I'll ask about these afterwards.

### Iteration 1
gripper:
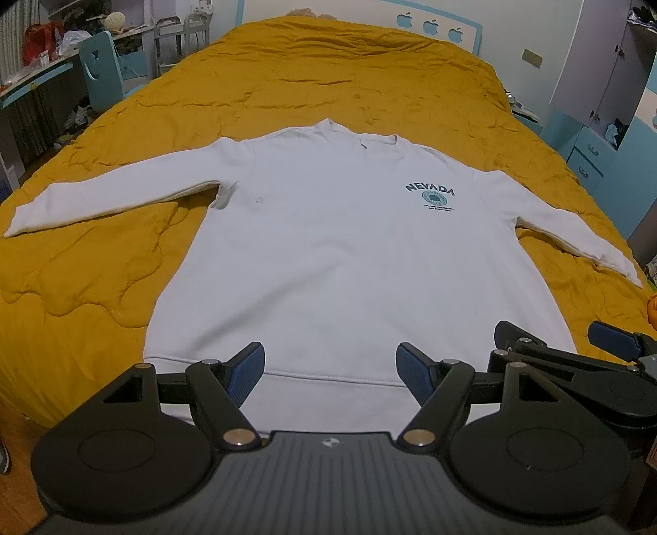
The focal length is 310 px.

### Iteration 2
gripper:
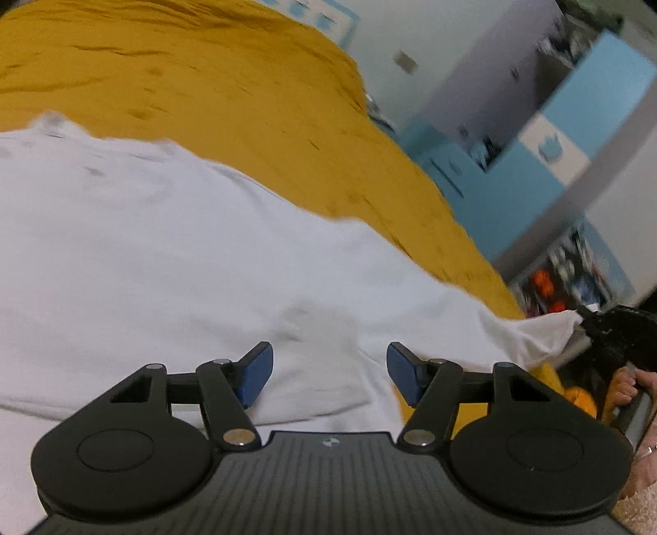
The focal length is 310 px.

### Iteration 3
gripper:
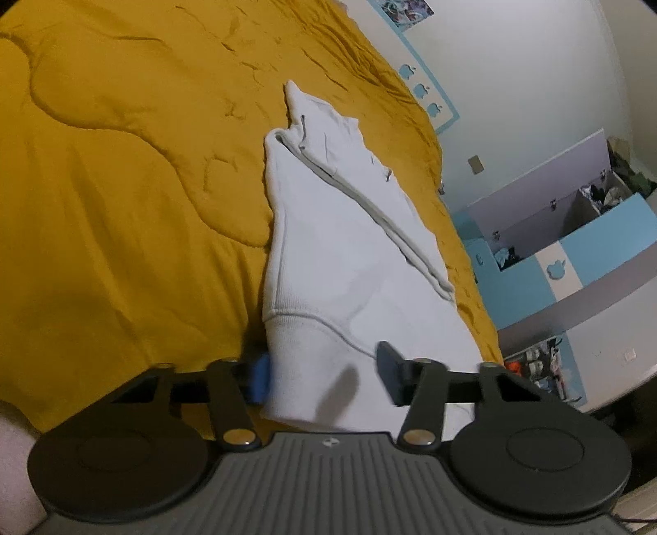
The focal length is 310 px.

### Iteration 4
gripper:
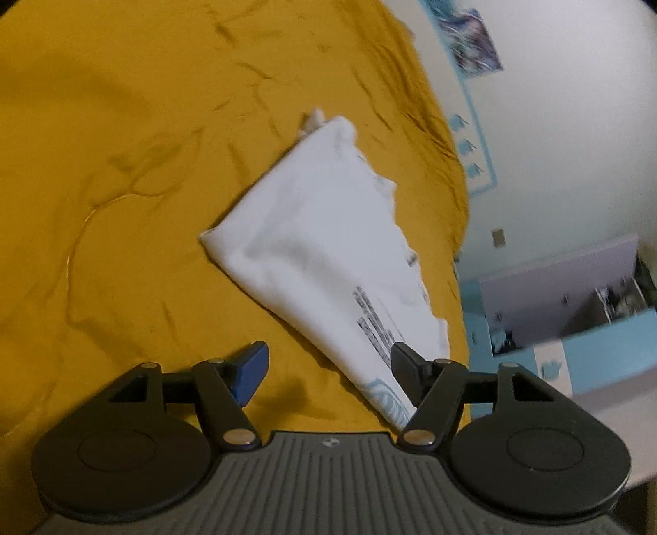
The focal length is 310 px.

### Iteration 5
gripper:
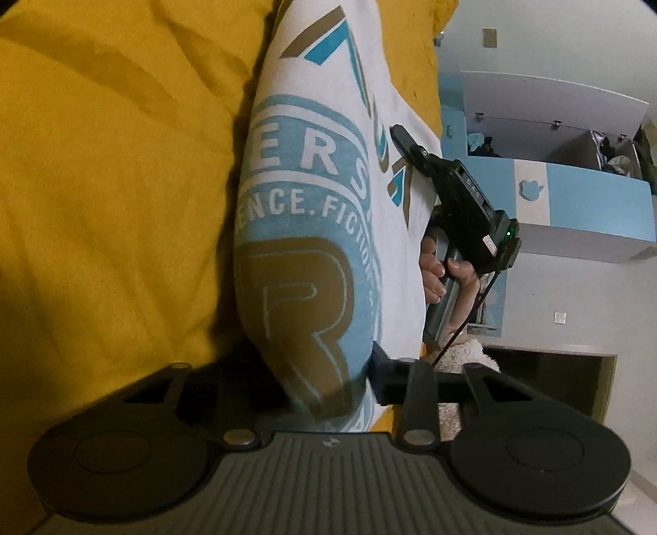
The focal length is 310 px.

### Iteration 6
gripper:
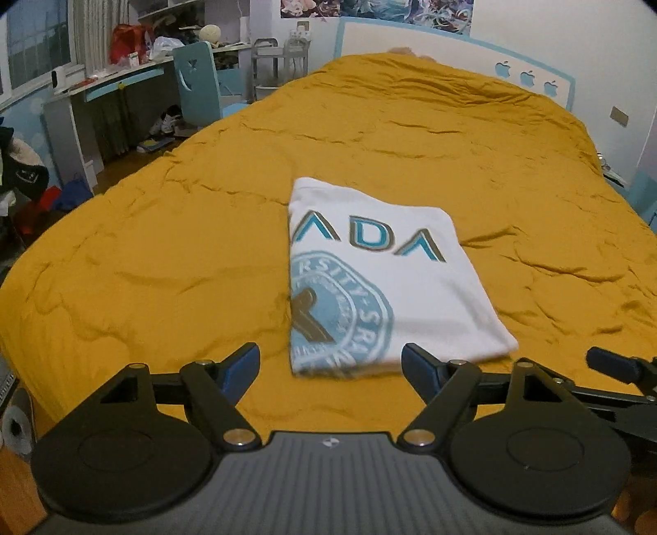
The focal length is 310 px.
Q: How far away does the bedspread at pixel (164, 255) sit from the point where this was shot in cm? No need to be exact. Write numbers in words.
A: Thirty-four centimetres.
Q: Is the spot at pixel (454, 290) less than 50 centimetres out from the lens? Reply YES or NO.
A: YES.
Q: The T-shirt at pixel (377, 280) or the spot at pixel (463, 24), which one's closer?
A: The T-shirt at pixel (377, 280).
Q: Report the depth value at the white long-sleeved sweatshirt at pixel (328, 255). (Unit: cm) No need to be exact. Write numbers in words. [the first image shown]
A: Thirty-five centimetres.
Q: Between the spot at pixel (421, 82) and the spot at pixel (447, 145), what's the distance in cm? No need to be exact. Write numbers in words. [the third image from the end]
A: Thirty-nine centimetres.
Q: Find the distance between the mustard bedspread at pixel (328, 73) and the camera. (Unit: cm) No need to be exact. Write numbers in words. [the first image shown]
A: One hundred six centimetres.
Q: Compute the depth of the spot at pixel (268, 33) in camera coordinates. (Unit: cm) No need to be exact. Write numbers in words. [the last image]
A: One hundred sixty-one centimetres.
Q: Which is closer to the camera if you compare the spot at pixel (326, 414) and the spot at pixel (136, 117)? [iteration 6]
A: The spot at pixel (326, 414).
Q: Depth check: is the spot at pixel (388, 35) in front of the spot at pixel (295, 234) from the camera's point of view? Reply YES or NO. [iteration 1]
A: NO.
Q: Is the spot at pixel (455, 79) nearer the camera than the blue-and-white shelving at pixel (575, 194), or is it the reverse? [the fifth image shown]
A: The blue-and-white shelving at pixel (575, 194).
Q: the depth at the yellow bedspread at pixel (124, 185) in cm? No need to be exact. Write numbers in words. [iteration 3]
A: Ten centimetres.
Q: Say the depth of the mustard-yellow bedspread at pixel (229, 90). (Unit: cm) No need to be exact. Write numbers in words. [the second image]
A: Fifty-six centimetres.
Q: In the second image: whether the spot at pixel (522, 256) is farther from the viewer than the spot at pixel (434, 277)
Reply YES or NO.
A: YES.
